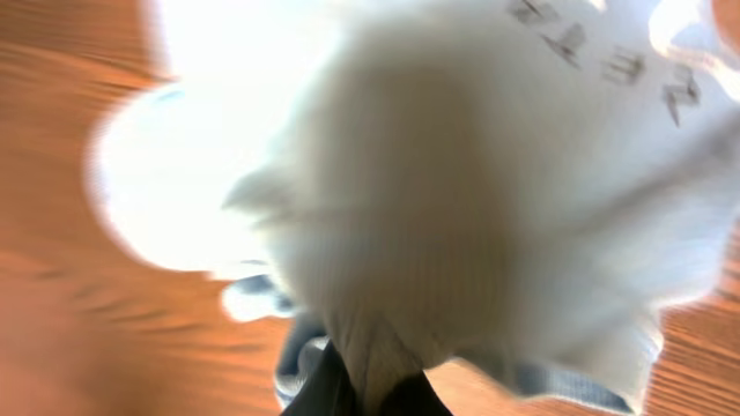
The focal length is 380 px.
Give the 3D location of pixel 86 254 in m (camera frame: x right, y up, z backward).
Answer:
(-0.205, -0.035, -0.271)

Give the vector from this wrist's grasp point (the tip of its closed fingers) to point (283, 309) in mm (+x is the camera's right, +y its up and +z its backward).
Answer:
(-51, -28, -134)

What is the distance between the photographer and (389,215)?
190 millimetres

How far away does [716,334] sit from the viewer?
169 mm

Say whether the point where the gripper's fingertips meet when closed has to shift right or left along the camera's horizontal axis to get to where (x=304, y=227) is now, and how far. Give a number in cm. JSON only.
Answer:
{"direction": "left", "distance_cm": 3.4}

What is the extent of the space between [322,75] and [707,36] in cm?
15.4

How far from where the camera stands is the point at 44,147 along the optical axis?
25.2cm

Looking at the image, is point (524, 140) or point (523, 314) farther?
point (523, 314)

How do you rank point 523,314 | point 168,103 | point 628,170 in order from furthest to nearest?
point 168,103 → point 523,314 → point 628,170

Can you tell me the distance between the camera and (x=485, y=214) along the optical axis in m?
0.18

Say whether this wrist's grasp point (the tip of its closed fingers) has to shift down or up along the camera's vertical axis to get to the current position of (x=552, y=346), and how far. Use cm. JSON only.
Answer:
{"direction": "down", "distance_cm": 3.5}

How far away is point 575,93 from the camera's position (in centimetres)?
15.3

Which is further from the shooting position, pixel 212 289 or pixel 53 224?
pixel 53 224

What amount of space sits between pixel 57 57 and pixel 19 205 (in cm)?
12.2

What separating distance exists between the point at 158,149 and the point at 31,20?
0.376 feet

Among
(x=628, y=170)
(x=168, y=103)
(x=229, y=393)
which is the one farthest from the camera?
(x=229, y=393)

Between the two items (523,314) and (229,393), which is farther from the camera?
(229,393)

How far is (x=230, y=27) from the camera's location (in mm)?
187

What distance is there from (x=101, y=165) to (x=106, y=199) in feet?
0.09

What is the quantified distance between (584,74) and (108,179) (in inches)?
10.55

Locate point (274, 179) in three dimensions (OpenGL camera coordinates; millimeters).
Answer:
(-50, 14, -202)

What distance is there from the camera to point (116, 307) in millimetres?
278

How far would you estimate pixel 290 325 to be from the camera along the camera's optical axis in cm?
23.3

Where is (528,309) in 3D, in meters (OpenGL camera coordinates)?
(0.080, -0.051, -0.185)

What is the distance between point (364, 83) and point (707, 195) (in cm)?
15.1

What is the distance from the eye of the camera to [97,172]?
0.24 metres

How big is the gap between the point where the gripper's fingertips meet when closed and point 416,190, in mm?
101
